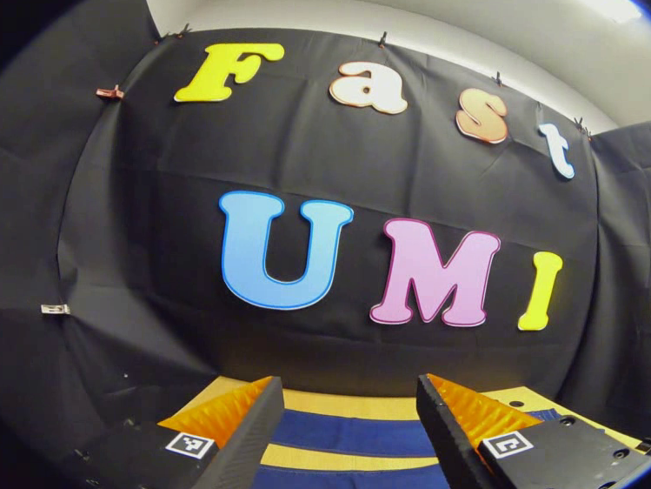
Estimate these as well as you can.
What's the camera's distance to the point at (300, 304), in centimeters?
60.5 cm

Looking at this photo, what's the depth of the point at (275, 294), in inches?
23.9 in

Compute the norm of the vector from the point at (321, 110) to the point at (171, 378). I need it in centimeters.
93.9 cm

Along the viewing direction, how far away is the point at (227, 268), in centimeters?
61.6 cm

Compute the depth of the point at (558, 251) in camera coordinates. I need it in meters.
0.595 m

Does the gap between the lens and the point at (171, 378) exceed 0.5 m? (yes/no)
Yes

